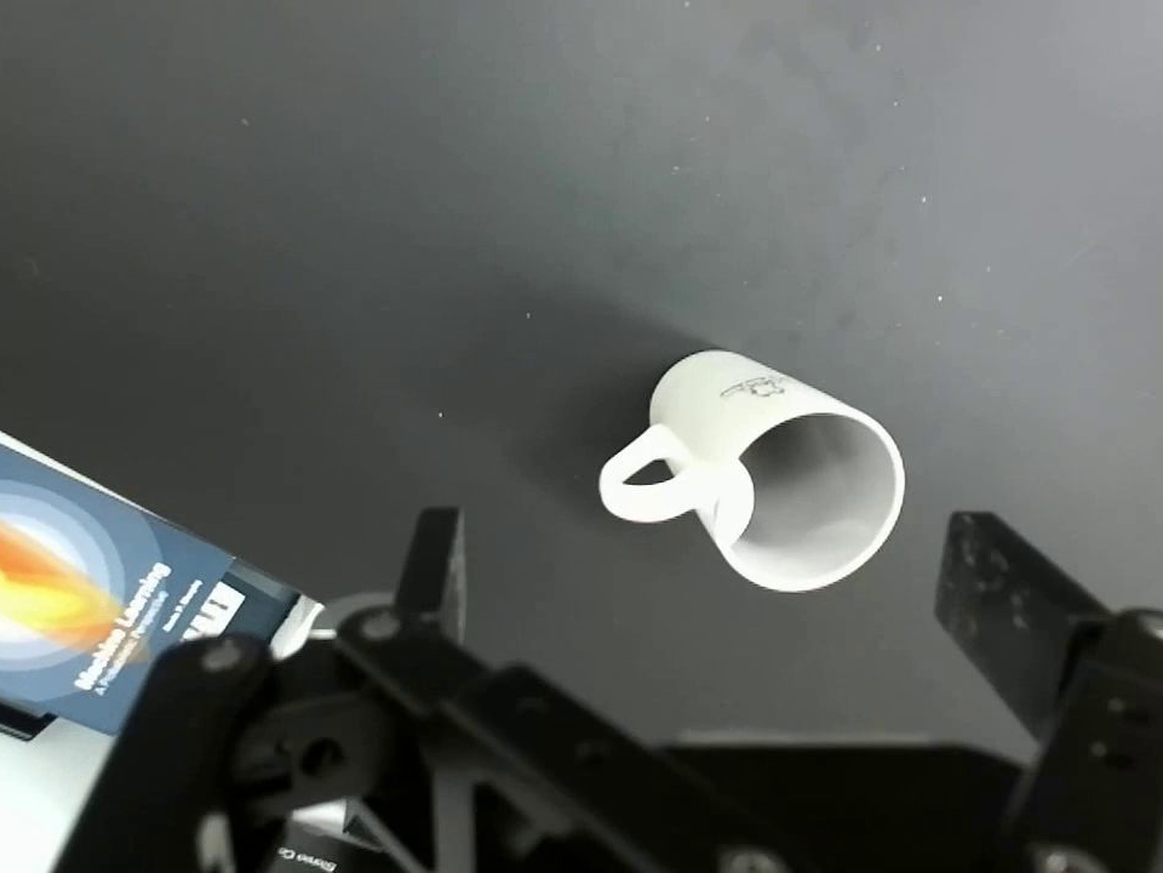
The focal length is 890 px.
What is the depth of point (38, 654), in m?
0.72
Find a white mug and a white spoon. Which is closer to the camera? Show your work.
White mug: at (808, 479), depth ≈ 44.6 cm
White spoon: at (738, 500), depth ≈ 36.9 cm
Compare the depths: 36.9 < 44.6
Closer to the camera: white spoon
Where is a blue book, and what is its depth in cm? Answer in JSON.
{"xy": [3, 582], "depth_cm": 69.9}
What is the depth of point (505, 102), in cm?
42.2
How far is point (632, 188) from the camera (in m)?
0.45
